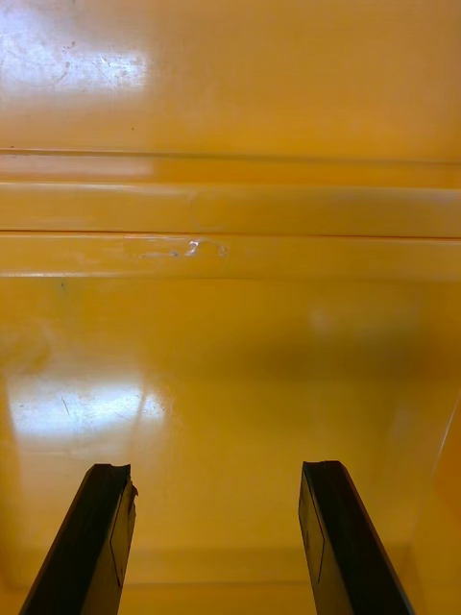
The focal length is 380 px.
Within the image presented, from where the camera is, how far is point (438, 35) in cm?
15.0

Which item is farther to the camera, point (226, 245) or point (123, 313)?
point (123, 313)

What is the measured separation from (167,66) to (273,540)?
0.959 feet

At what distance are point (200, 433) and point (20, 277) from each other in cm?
14.6

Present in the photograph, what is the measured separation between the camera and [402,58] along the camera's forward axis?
0.503 feet

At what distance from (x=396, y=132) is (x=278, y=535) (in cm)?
26.0

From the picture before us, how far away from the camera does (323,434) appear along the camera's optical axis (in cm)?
22.7

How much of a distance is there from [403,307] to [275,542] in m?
0.189

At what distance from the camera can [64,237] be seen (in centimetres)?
11.2

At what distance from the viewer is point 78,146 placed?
6.40 inches

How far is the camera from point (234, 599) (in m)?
0.276

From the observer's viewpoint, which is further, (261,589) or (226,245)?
(261,589)

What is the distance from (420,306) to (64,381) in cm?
19.5

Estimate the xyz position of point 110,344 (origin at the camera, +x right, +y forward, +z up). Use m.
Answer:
(-0.058, 0.198, -0.024)

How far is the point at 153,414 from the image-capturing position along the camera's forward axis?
0.217 meters

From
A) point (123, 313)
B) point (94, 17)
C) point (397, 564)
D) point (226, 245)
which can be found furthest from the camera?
point (397, 564)

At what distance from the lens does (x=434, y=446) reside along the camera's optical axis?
234 mm

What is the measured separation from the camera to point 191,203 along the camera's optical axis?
11.0cm

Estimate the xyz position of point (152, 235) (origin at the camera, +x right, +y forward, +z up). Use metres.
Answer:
(-0.021, 0.113, 0.019)

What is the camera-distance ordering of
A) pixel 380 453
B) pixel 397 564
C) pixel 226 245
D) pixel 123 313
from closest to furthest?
pixel 226 245 < pixel 123 313 < pixel 380 453 < pixel 397 564

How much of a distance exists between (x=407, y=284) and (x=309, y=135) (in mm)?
90

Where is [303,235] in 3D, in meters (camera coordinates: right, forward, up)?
(0.025, 0.114, 0.019)

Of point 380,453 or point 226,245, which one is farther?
point 380,453
